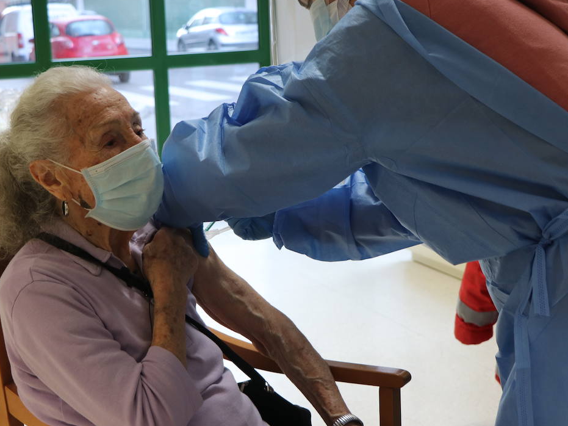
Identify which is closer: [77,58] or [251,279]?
[251,279]

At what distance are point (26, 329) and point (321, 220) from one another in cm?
60

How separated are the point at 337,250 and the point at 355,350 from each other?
1788 millimetres

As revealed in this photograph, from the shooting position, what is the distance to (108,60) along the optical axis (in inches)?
214

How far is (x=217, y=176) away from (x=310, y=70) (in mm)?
229

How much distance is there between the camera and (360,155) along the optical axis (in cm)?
115

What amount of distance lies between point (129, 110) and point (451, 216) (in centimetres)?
64

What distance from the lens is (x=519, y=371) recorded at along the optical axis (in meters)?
1.11

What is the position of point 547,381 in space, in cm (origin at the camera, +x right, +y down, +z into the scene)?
(38, 24, 110)

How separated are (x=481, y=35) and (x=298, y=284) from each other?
309 centimetres

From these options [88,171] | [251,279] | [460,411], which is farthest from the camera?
[251,279]

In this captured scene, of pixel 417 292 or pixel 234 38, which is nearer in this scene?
pixel 417 292

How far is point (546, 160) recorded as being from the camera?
3.54ft

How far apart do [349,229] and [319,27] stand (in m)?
0.40

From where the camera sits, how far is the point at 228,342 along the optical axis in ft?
5.55

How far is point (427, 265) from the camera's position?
14.1ft

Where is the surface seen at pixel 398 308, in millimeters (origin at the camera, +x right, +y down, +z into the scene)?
(555, 461, 3689)

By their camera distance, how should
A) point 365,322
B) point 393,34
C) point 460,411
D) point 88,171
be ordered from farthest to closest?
point 365,322, point 460,411, point 88,171, point 393,34

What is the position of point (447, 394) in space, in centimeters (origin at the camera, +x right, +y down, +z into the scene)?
(61, 68, 285)

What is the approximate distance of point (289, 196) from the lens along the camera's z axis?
4.02 feet

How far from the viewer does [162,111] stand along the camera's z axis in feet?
18.7

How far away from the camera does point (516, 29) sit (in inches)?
42.1

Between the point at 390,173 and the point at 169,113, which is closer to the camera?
the point at 390,173
